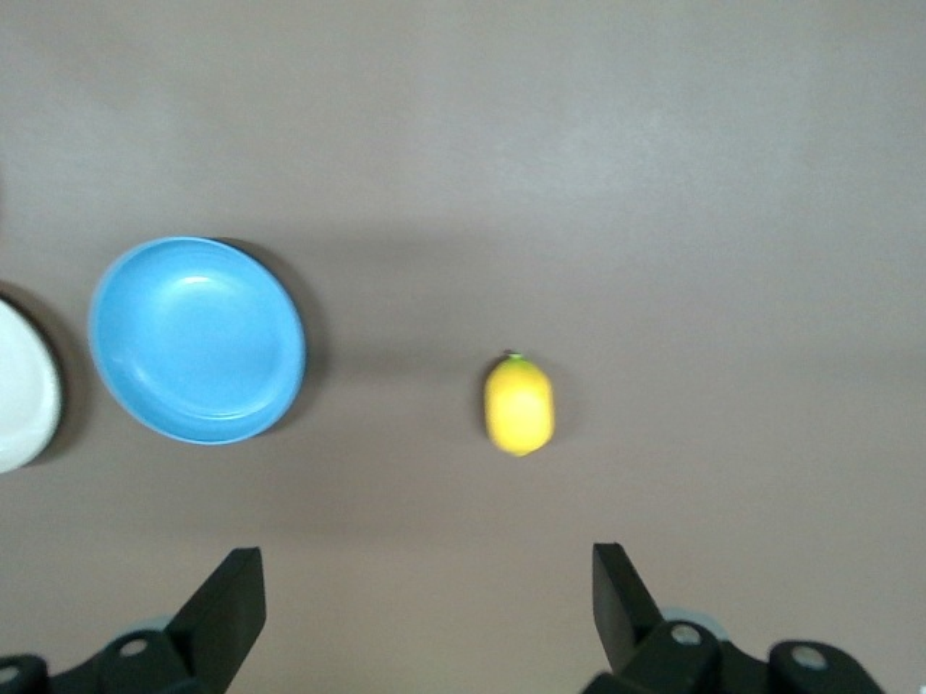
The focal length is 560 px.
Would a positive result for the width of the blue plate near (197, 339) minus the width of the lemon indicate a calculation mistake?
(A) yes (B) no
B
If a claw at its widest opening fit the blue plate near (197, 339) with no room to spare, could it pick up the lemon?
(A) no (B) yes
B
